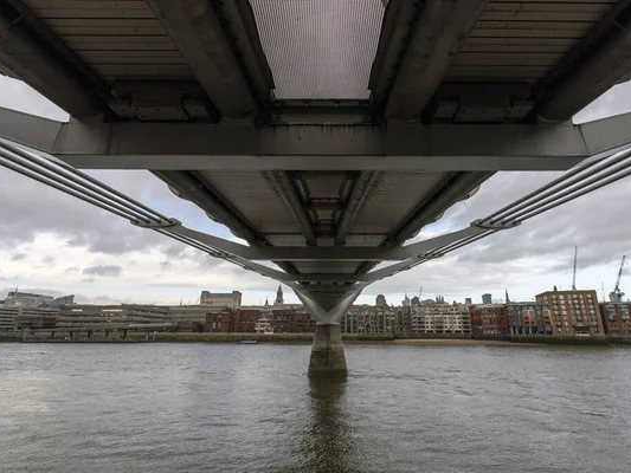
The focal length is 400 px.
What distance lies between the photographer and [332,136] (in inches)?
232

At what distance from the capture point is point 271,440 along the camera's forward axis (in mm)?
13951

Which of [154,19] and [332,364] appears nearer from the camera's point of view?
[154,19]

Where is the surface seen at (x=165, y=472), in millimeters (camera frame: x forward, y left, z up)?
(10754, 3952, -6217)

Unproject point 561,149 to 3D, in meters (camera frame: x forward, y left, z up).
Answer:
(5.59, -3.46, 1.22)

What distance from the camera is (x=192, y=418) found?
57.5 ft

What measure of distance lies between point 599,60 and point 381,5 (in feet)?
8.01

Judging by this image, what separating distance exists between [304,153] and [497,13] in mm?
2896

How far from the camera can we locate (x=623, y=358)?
5819 centimetres

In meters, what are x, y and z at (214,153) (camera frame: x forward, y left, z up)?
(5.70, 1.40, 1.17)

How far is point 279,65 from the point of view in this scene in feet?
17.5

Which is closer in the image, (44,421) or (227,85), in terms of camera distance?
(227,85)

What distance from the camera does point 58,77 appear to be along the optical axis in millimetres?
4891

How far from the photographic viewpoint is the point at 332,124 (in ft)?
19.4

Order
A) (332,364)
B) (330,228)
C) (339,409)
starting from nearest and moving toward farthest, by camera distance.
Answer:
1. (330,228)
2. (339,409)
3. (332,364)

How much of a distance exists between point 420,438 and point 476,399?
9881 millimetres

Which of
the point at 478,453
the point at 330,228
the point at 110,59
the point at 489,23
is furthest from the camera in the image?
the point at 330,228

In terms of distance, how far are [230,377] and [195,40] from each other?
3319 centimetres

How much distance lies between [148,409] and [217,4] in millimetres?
20127

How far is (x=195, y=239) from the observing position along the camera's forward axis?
533 inches

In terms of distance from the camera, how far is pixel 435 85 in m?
4.60

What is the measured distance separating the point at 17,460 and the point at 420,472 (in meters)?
11.6

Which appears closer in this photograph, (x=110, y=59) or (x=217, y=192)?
(x=110, y=59)
